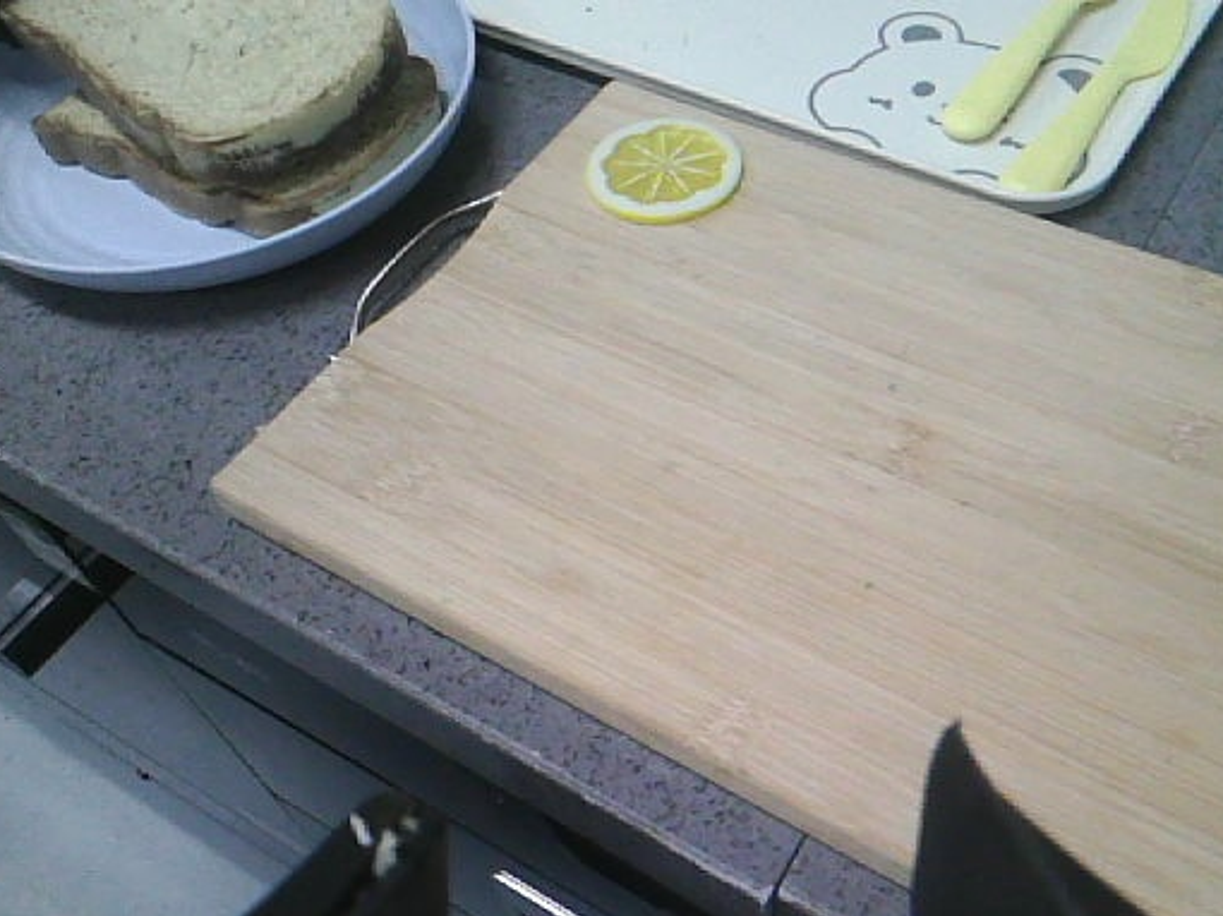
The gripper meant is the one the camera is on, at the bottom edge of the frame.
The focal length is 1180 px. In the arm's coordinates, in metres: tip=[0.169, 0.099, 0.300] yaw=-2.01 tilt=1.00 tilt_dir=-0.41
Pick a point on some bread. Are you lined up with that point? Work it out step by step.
Bread: at (229, 89)
Going straight down, the gripper lands: below the image
Offset right in the image ≈ -0.159 m
Offset up in the image ≈ 0.344 m
Image right, in the arm's axes = (cos(yaw), sin(yaw)) = (cos(-2.01), sin(-2.01)) = (-0.425, -0.905)
Image up, in the arm's axes = (-sin(yaw), cos(yaw)) = (0.905, -0.425)
Move = offset right × image right + offset up × image up = -0.159 × (-0.425, -0.905) + 0.344 × (0.905, -0.425) = (0.379, -0.002) m
Target = tip + move = (0.169, 0.099) + (0.379, -0.002) = (0.548, 0.097) m
Length of the move = √(0.379² + (-0.002)²) = 0.379 m
Lined up (within 0.02 m)? 0.379 ≥ 0.02, so no
